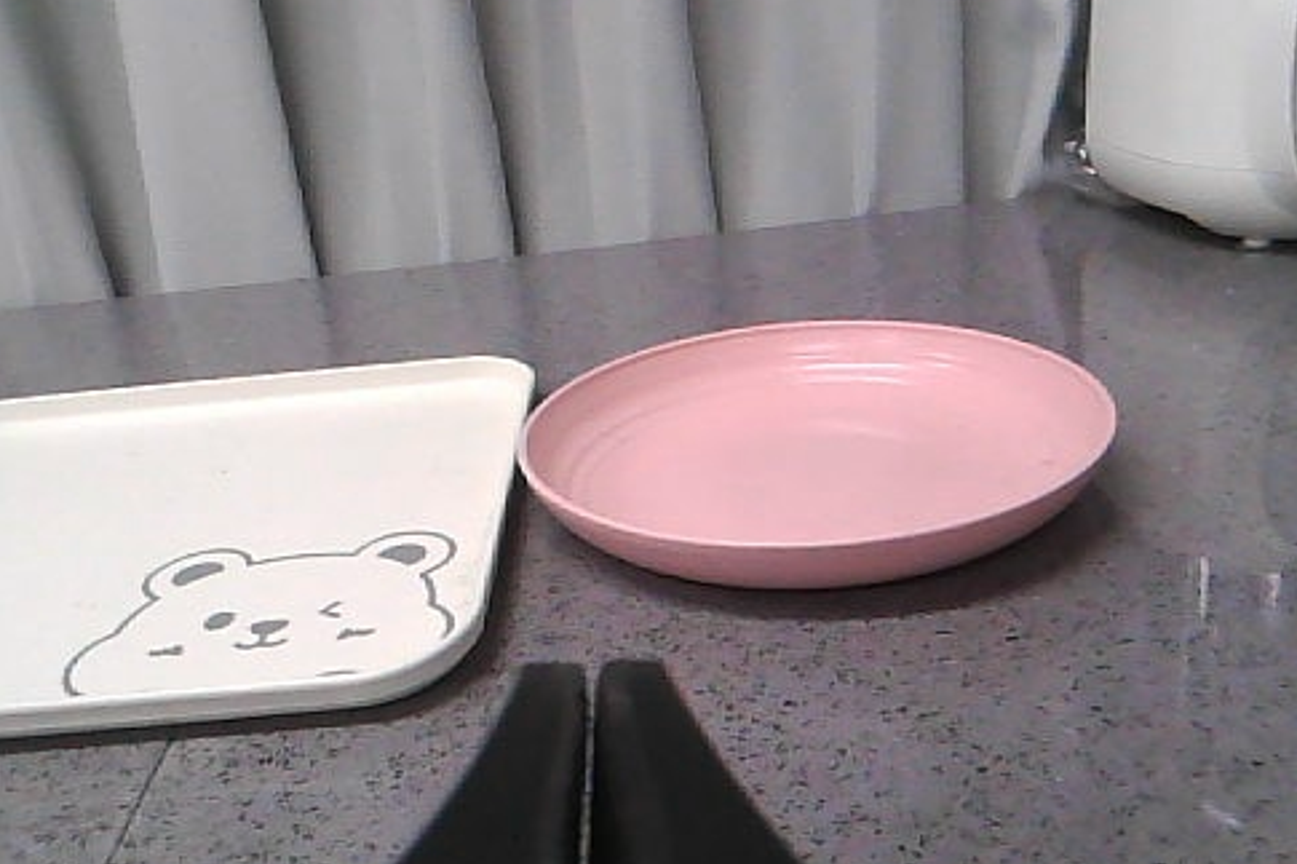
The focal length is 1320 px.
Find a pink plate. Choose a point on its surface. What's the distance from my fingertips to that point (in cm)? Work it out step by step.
Where the fingertips would meet: at (595, 760), depth ≈ 12.0 cm
Pink plate: at (841, 450), depth ≈ 47.5 cm
Ahead = object depth - fingertip depth = 47.5 - 12.0 = 35.5 cm
Right of the fingertips ≈ 8.9 cm
Down from the fingertips ≈ -2.3 cm
Total distance = √(ahead² + right² + down²) = √(35.5² + 8.9² + (-2.3)²) = 36.7 cm
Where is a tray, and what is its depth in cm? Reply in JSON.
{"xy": [247, 544], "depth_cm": 46.5}
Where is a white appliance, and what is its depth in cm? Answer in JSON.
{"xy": [1268, 44], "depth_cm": 60.0}
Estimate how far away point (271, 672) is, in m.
0.38
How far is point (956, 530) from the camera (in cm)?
36.5
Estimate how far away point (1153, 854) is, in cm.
27.9
